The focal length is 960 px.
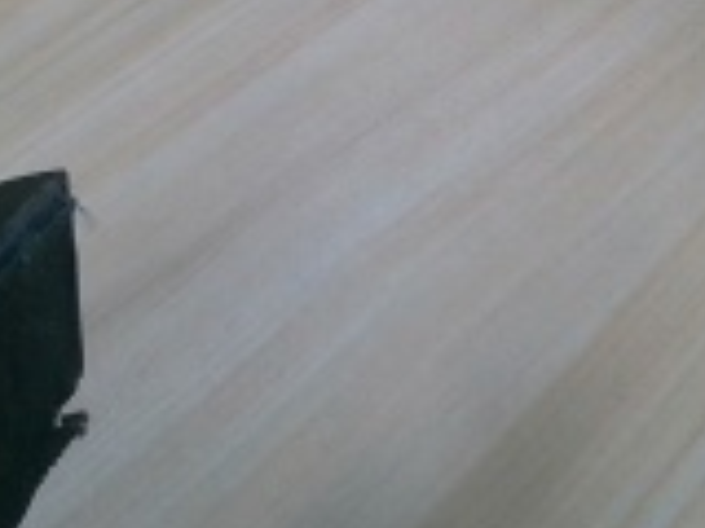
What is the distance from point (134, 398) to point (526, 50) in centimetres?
10.9

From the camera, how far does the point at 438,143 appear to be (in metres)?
0.19

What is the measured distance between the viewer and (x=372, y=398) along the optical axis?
0.16 meters

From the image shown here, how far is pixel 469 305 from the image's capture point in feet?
0.56

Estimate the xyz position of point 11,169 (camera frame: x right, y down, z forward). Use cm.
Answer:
(-6.4, -1.8, 17.8)

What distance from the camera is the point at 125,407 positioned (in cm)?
15.8

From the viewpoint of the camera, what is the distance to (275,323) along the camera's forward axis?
16.7cm

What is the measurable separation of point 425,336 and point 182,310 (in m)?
0.04

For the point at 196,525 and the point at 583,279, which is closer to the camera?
the point at 196,525

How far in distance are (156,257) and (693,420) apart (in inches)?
3.81

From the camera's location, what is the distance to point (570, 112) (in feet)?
0.64

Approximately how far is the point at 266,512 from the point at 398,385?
0.099 feet

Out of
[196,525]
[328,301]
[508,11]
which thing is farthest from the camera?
[508,11]

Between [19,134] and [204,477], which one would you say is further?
[19,134]

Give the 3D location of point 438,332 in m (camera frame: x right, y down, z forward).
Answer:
(0.015, 0.012, 0.169)

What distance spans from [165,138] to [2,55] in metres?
0.04

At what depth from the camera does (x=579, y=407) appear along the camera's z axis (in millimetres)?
164

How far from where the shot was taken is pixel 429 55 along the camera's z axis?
0.20 metres

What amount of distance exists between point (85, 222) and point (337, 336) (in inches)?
1.99

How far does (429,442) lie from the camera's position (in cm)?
15.9

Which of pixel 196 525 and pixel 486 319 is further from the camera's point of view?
pixel 486 319

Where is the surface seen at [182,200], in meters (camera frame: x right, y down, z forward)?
(-0.032, -0.012, 0.178)

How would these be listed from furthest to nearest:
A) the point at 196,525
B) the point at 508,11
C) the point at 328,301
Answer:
1. the point at 508,11
2. the point at 328,301
3. the point at 196,525
